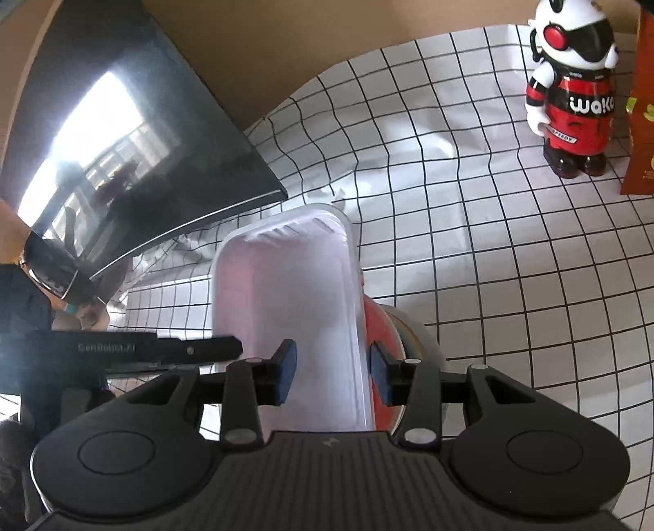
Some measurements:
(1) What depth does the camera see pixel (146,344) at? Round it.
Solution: 15 centimetres or so.
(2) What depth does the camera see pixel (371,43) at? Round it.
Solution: 30 centimetres or so.
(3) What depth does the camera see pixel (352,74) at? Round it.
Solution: 34 centimetres or so.
